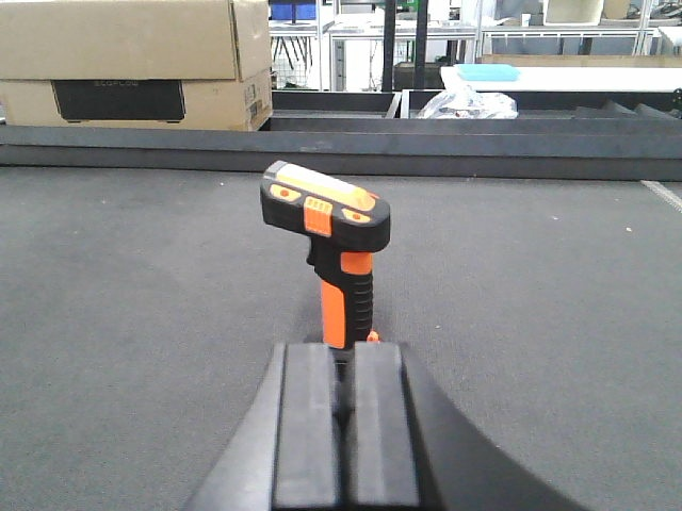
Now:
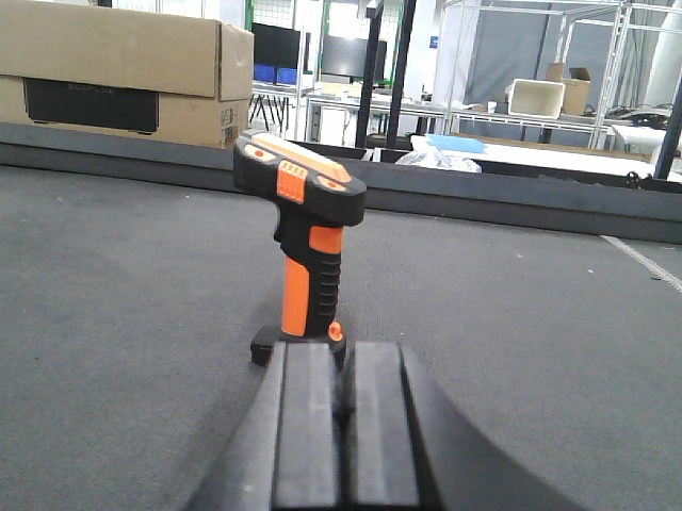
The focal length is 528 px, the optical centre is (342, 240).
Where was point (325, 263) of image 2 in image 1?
[358, 284]
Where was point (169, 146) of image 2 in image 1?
[199, 133]
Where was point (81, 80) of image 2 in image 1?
[106, 76]
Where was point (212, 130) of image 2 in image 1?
[237, 111]
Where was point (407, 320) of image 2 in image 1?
[443, 310]
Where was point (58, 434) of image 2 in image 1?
[139, 464]
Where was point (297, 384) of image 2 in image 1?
on the gripper
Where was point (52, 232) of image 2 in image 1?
[103, 242]
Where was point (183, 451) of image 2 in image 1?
hidden
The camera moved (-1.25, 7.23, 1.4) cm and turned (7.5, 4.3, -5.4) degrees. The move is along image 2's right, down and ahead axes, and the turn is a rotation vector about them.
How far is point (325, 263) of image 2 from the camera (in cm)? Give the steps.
In image 1: (358, 284)
Lens distortion: small
Corrected for the turn = (358, 284) rotated by (-7.5, -4.3, 5.4) degrees = (311, 354)
Parallax in y = 354 - 263 = 91 px
Pixels from centre = 354 - 240 = 114 px
Depth = (focal length * move down - pixels from centre * move ahead) / parallax = (528 * 7.23 - 114 * 1.4) / 91 = (3817.44 - 159.6) / 91 = 3657.84 / 91 = 40.2 cm
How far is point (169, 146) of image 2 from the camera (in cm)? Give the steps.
In image 1: (199, 133)
Lens distortion: small
Corrected for the turn = (199, 133) rotated by (-7.5, -4.3, 5.4) degrees = (166, 187)
Parallax in y = 187 - 146 = 41 px
Pixels from centre = 187 - 240 = -53 px
Depth = (focal length * move down - pixels from centre * move ahead) / parallax = (528 * 7.23 - (-53) * 1.4) / 41 = (3817.44 - (-74.2)) / 41 = 3891.64 / 41 = 94.9 cm
